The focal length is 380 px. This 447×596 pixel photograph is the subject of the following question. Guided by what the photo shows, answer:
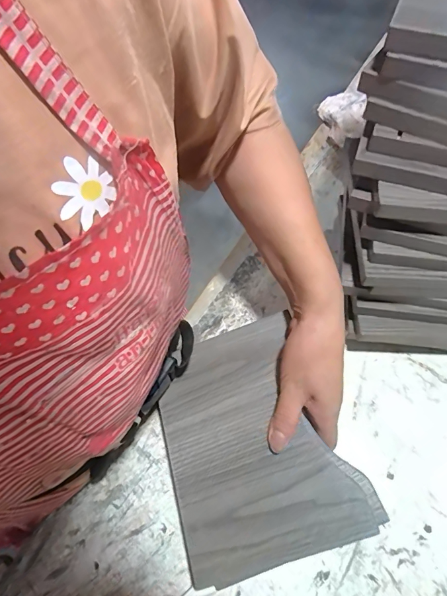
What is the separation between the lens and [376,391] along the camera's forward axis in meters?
0.39

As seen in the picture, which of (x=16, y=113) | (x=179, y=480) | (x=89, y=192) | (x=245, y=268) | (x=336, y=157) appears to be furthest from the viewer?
(x=336, y=157)

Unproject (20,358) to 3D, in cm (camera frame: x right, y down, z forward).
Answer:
(-9.2, 2.7, 17.3)

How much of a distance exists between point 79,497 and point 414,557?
29.7 cm

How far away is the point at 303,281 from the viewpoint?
31.3 cm

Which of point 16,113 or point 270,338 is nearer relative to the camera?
point 16,113

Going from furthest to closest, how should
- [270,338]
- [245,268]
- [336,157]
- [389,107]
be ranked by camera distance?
[336,157] > [245,268] > [270,338] > [389,107]

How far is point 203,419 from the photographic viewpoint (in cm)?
33.8

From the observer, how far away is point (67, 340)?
0.601 feet

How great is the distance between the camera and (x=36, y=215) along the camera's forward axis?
16.7cm

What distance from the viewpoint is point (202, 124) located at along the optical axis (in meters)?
0.28

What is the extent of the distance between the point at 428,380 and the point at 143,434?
0.980 ft

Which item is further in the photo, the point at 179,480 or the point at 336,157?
the point at 336,157

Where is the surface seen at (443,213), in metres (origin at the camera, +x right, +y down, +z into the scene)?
(0.177, -0.068, 0.306)

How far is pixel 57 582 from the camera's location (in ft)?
1.02

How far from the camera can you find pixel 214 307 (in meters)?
0.45

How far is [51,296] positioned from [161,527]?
0.27 meters

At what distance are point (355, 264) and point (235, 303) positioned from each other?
144 millimetres

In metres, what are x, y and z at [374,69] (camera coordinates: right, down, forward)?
(0.111, -0.168, 0.283)

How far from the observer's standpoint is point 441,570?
0.31 m

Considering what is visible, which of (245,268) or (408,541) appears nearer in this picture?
(408,541)

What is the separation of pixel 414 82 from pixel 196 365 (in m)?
0.29

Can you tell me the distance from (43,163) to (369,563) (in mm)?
375
